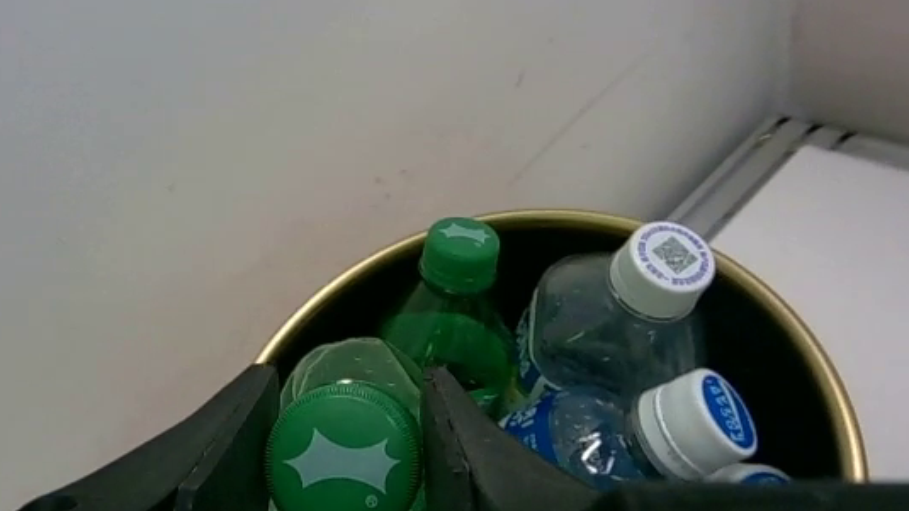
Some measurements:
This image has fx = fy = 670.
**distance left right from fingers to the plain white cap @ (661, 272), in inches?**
Estimate: 3.9 in to the right.

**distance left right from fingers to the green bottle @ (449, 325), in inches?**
Estimate: 1.5 in to the right.

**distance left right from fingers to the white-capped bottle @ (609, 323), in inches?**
Estimate: 3.5 in to the right.

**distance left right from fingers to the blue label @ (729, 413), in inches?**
Estimate: 4.4 in to the right.

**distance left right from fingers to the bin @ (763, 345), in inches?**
Estimate: 5.5 in to the right.

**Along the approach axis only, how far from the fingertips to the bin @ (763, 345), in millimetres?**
51 mm ahead.

